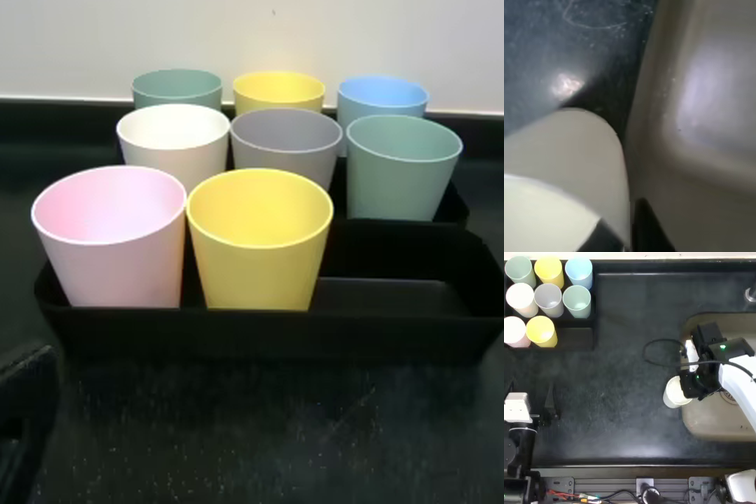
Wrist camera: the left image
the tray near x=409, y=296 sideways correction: right 0.076 metres
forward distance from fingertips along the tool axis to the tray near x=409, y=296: 0.206 metres
